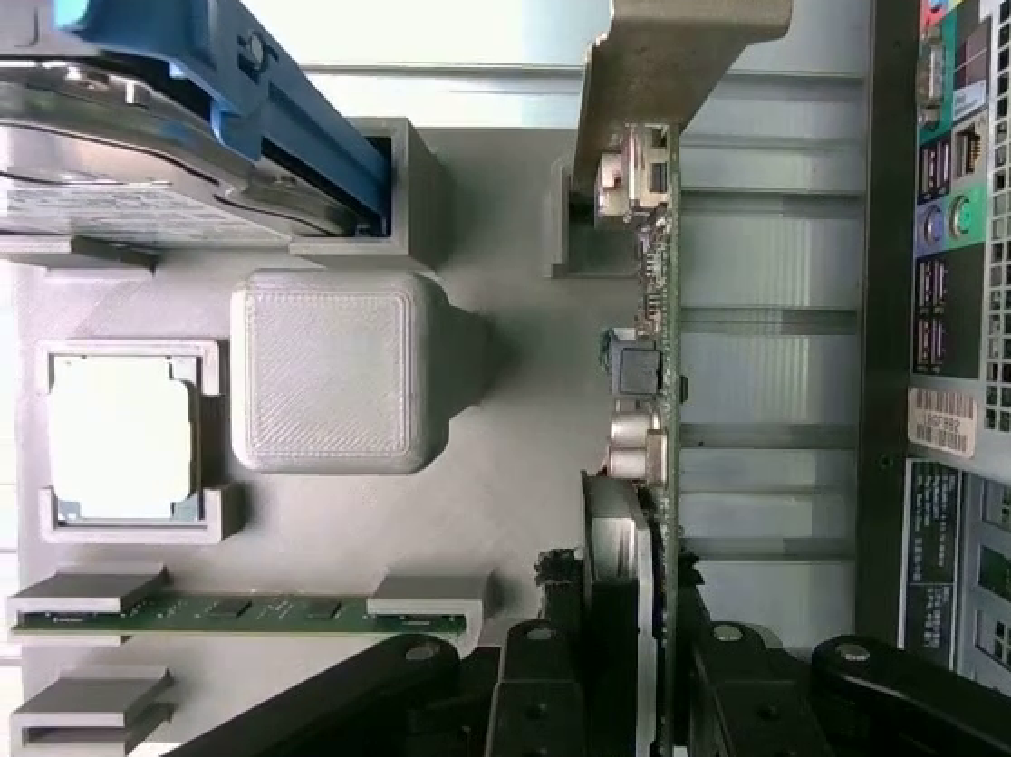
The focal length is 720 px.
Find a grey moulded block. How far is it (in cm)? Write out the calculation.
Pixel: (356, 364)
Opposite edges: (358, 272), (358, 473)
Apparent size = 473 - 272 = 201 px
Actual size ≈ 2.8 cm
Depth = focal length · actual size / apparent size = 720 · 2.8 / 201 = 10.0 cm
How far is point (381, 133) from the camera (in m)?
0.196
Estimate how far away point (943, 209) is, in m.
0.209
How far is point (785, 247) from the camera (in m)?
0.241
